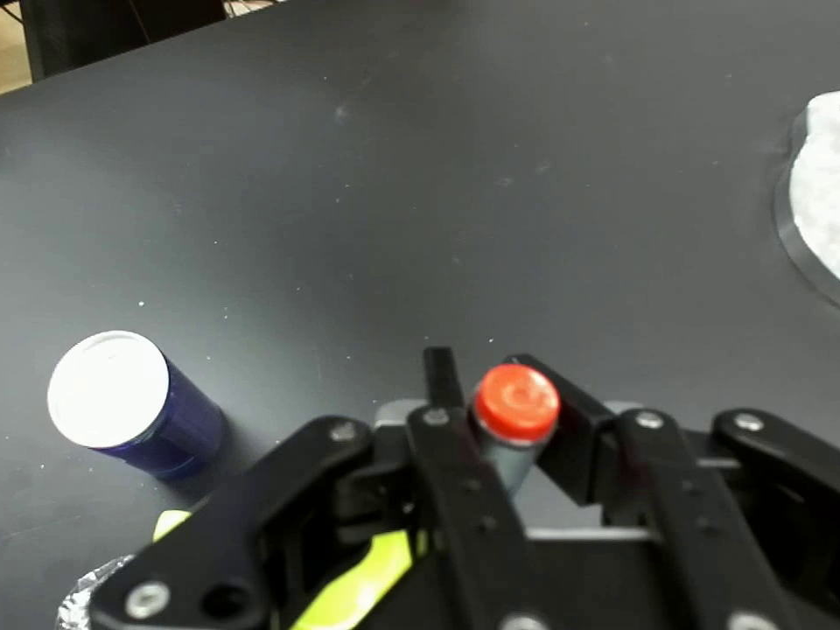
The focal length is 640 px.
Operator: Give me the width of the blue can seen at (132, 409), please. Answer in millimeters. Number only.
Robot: 48
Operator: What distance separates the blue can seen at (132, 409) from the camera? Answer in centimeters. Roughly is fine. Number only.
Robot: 27
